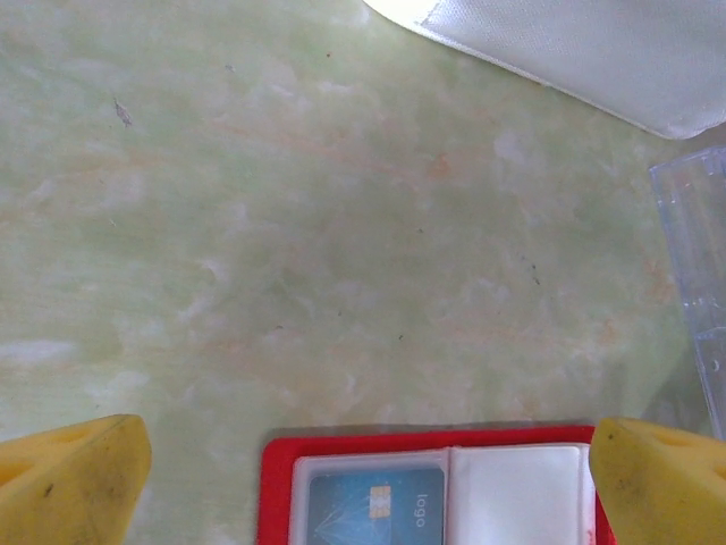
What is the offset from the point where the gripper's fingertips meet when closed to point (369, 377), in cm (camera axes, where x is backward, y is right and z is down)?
(-8.5, 0.1, 1.3)

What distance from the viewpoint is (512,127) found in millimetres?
227

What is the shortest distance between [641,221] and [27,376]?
293mm

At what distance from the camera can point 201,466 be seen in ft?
0.503

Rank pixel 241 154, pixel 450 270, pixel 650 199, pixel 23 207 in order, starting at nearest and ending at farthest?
pixel 23 207
pixel 241 154
pixel 450 270
pixel 650 199

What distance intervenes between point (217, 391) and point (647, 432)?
0.429 feet

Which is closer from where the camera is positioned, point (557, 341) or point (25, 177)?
point (25, 177)

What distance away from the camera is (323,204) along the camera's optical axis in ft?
0.604

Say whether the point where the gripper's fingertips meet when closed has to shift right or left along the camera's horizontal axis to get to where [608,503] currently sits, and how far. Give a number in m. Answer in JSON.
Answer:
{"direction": "right", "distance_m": 0.048}

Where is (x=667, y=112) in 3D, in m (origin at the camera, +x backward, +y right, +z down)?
(-0.240, 0.166, -0.086)

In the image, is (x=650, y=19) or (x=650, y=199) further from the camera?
(x=650, y=199)

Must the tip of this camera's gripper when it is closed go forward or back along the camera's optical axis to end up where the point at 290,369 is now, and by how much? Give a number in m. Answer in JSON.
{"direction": "forward", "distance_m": 0.074}

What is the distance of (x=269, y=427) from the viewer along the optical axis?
16.3 cm

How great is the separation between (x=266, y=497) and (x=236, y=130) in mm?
138

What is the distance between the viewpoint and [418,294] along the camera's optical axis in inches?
7.60

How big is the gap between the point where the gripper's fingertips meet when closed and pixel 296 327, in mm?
82

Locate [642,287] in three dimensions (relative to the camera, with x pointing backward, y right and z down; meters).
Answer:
(-0.243, 0.154, 0.009)

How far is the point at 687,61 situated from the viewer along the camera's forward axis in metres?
0.202

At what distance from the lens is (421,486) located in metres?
0.169

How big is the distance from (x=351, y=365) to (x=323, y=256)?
45 millimetres

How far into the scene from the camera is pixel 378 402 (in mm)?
180

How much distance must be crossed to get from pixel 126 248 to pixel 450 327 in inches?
5.22

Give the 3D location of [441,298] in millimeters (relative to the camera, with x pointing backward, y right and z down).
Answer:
(-197, 35, 11)

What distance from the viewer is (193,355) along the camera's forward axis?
6.21 inches

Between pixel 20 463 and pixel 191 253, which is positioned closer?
pixel 20 463

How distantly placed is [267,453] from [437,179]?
136 mm

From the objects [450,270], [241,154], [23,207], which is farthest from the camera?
[450,270]
